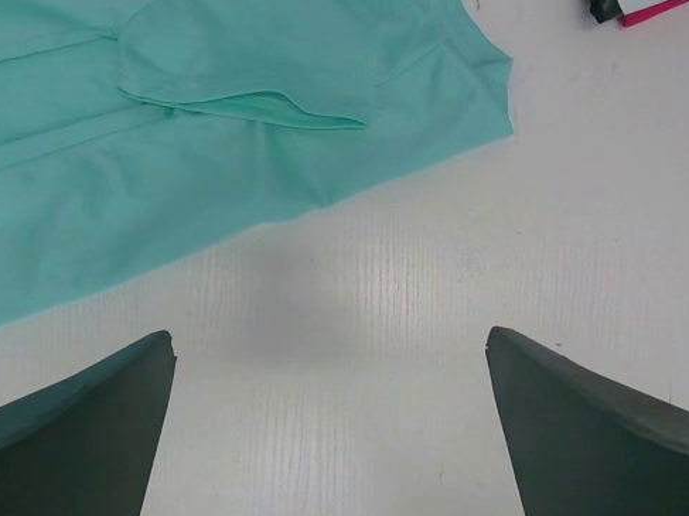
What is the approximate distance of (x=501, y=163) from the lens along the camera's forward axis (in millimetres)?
378

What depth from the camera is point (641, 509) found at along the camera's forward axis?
77 mm

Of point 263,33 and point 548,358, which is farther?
point 263,33

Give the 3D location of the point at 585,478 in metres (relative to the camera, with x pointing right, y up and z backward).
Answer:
(0.041, -0.038, -0.094)

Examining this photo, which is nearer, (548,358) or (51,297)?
(548,358)

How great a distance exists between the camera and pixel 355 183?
36.3 cm

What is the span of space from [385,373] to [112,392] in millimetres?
277

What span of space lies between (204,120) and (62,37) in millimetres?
101

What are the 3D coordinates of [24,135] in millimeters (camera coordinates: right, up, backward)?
(-201, 77, -343)

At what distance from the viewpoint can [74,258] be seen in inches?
13.65

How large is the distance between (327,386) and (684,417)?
0.966 ft

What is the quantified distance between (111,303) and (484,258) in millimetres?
249

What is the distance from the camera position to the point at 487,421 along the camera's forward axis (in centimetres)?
37.8

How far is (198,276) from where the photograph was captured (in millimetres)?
358

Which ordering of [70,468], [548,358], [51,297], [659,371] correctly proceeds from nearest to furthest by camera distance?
[70,468]
[548,358]
[51,297]
[659,371]

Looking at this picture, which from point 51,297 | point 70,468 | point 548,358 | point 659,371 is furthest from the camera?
point 659,371

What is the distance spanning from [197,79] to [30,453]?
0.309 m

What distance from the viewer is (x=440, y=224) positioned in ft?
1.228

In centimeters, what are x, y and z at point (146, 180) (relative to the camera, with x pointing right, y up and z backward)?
(-12.5, 4.9, -34.8)

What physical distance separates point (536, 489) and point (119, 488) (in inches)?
3.45

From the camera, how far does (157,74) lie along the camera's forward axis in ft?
1.137

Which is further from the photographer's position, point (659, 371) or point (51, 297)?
point (659, 371)

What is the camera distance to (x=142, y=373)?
124mm
